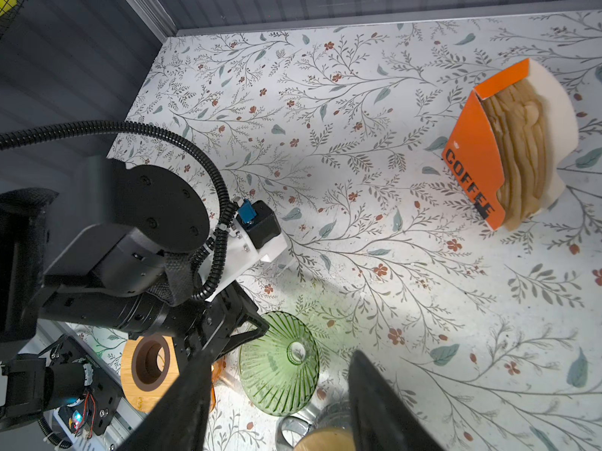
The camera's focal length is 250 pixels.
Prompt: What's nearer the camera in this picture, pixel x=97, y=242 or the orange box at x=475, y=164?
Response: pixel x=97, y=242

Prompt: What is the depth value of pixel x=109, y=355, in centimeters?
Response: 44.2cm

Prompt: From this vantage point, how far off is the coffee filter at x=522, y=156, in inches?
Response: 10.3in

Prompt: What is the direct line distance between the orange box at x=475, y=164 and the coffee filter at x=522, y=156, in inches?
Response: 1.6in

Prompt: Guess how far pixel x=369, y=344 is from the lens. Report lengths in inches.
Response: 12.9in

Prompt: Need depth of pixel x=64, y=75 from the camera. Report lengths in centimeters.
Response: 52.6cm

